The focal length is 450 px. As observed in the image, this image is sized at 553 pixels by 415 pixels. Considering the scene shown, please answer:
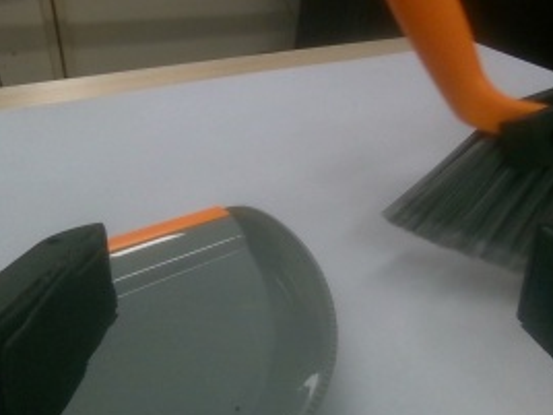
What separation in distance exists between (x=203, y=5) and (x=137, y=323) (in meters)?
1.554

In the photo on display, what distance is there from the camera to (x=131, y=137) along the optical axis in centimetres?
33.2

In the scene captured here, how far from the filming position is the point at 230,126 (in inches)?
14.18

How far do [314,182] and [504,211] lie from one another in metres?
0.133

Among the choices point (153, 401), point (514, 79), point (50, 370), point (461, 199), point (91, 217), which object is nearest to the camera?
point (50, 370)

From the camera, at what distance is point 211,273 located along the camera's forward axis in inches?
8.83

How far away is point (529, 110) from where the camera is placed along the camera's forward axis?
0.192 metres

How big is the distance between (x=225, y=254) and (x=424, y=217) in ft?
0.330

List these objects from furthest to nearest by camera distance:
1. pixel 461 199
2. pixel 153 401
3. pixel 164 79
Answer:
pixel 164 79 > pixel 461 199 > pixel 153 401

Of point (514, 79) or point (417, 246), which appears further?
point (514, 79)

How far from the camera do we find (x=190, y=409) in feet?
0.550

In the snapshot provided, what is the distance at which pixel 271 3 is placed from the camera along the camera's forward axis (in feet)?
5.527

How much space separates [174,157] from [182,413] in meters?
0.191

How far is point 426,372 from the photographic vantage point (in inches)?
7.66

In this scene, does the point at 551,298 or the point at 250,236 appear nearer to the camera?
the point at 551,298

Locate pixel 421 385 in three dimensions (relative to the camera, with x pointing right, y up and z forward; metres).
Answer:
(0.062, -0.075, 0.189)

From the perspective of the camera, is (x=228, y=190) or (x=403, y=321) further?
(x=228, y=190)

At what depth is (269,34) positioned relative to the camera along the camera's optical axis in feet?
5.757

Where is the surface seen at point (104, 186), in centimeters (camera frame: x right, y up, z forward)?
(-10.8, 1.3, 27.9)

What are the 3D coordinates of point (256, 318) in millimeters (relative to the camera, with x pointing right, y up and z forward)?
(-9, -52, 207)

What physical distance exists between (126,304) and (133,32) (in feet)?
4.773

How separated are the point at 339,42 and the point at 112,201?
4.671 ft

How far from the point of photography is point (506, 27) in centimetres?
101.9
